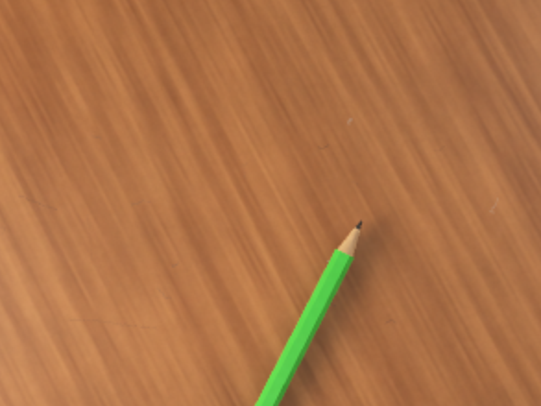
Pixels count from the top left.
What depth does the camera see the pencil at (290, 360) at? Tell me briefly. The pencil at (290, 360) has a depth from the camera of 232 mm.
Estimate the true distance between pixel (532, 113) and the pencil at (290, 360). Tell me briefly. The vector from pixel (532, 113) to the pencil at (290, 360) has a length of 128 mm.
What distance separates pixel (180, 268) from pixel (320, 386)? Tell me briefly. In the real scene, pixel (180, 268) and pixel (320, 386) are separated by 69 mm, point to point.
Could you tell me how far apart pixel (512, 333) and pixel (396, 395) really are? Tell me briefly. The distance from pixel (512, 333) to pixel (396, 395) is 49 mm.
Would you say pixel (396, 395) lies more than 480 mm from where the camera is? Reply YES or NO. NO
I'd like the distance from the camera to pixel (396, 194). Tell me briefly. Along the camera's viewing axis, pixel (396, 194) is 239 mm out.
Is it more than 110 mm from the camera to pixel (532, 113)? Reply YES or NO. YES
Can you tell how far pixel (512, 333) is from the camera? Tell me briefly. In camera coordinates, pixel (512, 333) has a depth of 232 mm.
